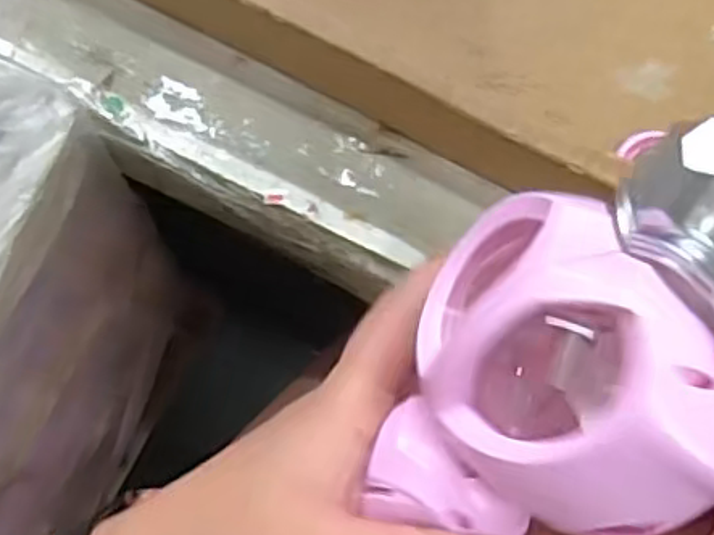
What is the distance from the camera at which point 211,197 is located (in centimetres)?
39.6

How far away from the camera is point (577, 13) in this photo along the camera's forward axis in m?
0.407

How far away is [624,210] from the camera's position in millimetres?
226

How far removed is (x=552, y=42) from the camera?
404 millimetres

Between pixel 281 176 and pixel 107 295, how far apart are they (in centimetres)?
16.4

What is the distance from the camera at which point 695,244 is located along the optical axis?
21.4 centimetres

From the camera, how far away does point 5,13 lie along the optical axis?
0.412 meters

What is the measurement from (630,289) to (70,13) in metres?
0.301

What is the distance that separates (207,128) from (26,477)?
249mm

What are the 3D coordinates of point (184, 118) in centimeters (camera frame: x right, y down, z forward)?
(-7.5, -6.5, 40.0)

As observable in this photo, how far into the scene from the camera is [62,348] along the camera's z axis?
0.494 m

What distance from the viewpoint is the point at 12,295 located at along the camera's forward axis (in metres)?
0.384

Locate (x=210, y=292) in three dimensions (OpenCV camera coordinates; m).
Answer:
(-0.121, 0.022, 0.751)

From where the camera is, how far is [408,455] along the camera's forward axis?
24.9cm

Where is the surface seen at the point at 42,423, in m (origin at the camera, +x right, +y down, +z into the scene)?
(-0.176, 0.088, 0.508)
